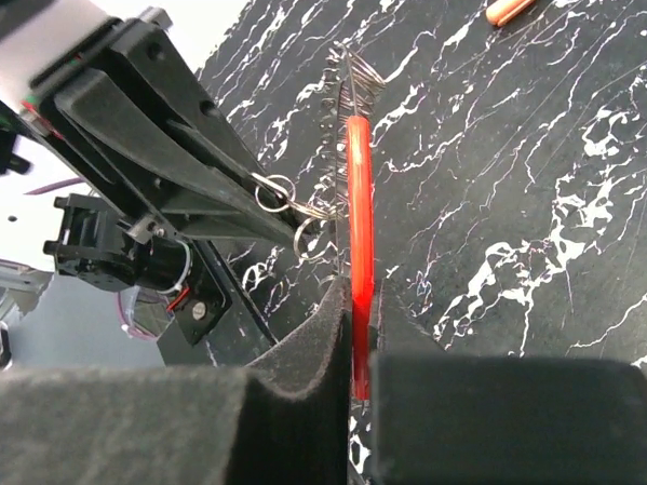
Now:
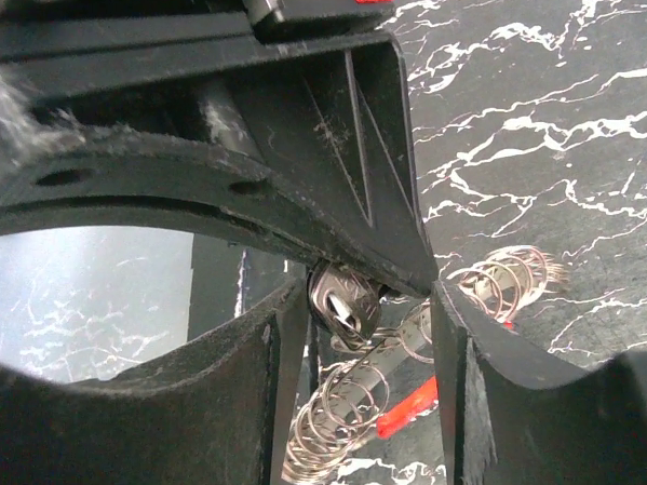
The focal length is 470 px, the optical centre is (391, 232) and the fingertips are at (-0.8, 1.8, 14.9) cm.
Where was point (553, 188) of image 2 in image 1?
[382, 171]
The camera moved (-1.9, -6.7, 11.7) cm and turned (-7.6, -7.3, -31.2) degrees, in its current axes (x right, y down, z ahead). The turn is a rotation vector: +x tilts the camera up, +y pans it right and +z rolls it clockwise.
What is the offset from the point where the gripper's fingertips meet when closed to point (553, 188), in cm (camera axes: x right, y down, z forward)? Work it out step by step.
Same point in image 1: (382, 171)
Lens distortion: small
Corrected for the turn = (382, 171) rotated by (7.6, 7.3, 31.2) degrees = (491, 129)
Disparity in x = 491 - 553 = -62 px
Pixels from centre = 491 - 391 = 100 px
Depth = (focal length * move right - pixels from centre * move ahead) / disparity = (470 * (-1.9) - 100 * 11.7) / (-62) = (-893 - 1170) / (-62) = -2063 / (-62) = 33.3 cm
Right of the camera = (x - centre x) * depth / focal length = (553 - 391) * 33.3 / 470 = 11.5 cm
Down from the camera = (y - centre y) * depth / focal length = (188 - 232) * 33.3 / 470 = -3.1 cm
Offset = (right, down, depth) - fingertips = (11.5, -3.1, 33.3) - (-0.8, 1.8, 14.9) = (12.3, -4.9, 18.4) cm
Would the fingertips close on that exact spot? no
